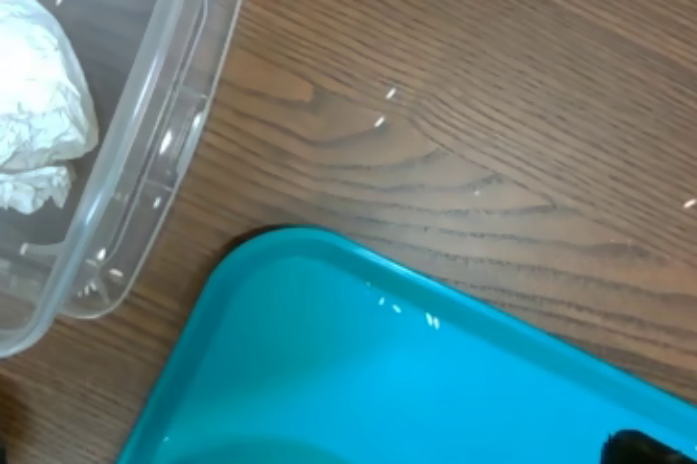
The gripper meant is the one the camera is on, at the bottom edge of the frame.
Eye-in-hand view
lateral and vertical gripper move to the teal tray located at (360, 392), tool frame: Right 0.028 metres, then down 0.132 metres.
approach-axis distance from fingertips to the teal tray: 0.170 metres.
